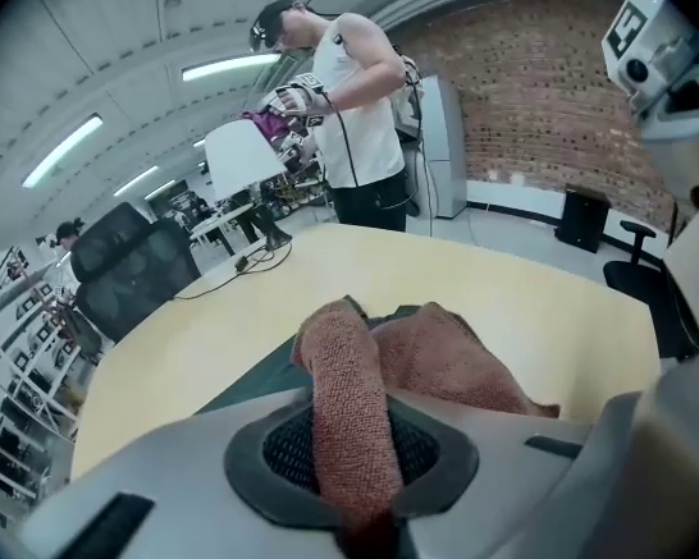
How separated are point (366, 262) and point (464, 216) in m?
2.391

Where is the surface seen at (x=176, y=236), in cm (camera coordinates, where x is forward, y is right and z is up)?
(59.0, -66.4, 17.8)

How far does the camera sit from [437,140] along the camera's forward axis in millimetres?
1720

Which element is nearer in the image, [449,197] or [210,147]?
[210,147]

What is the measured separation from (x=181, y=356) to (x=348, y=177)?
0.771 m

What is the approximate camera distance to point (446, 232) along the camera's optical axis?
198.3 centimetres

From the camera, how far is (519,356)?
150mm

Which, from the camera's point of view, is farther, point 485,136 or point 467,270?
point 485,136

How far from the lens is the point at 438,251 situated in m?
0.331

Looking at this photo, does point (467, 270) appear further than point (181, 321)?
No

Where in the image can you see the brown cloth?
[447, 357]

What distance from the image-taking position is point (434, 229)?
209.3cm

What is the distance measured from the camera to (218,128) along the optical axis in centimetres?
36.1

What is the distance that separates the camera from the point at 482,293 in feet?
0.747

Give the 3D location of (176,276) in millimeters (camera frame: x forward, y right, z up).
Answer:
(592, -662, 19)

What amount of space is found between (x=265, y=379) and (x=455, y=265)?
31.4 cm

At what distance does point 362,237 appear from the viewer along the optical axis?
46.3 centimetres

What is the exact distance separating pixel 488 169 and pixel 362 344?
9.345 ft
